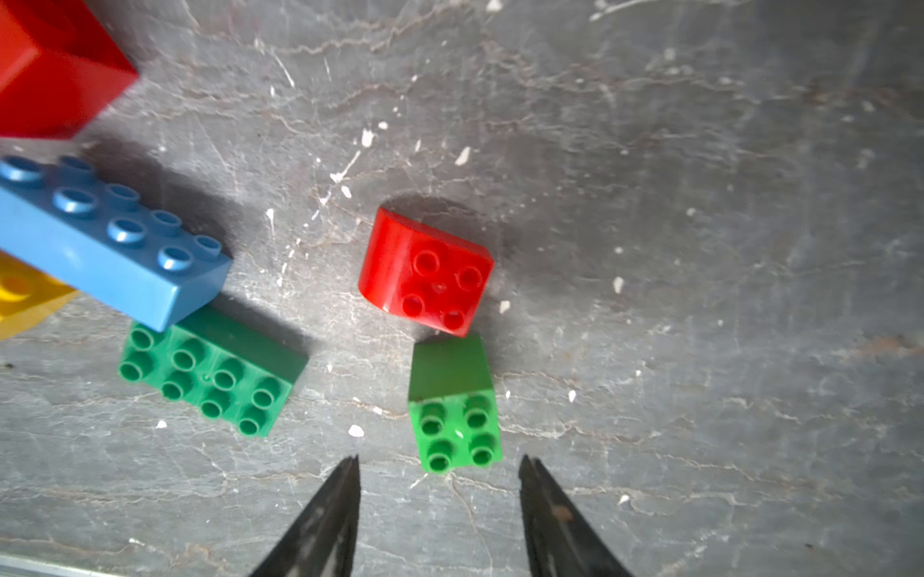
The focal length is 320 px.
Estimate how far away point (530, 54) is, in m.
0.113
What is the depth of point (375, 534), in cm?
19.3
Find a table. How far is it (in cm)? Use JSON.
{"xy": [699, 300], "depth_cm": 14.7}
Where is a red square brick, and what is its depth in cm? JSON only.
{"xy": [427, 272], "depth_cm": 11.6}
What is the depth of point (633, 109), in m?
0.120
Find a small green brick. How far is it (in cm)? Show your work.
Position in the image: (454, 414)
Opposite edges: (408, 410), (495, 396)
Size in pixels = √((495 − 408)² + (410 − 396)²) = 88 px
Real size ≈ 3.2 cm
Depth = focal length × real size ÷ size in pixels = 320 × 3.2 ÷ 88 = 11.6 cm
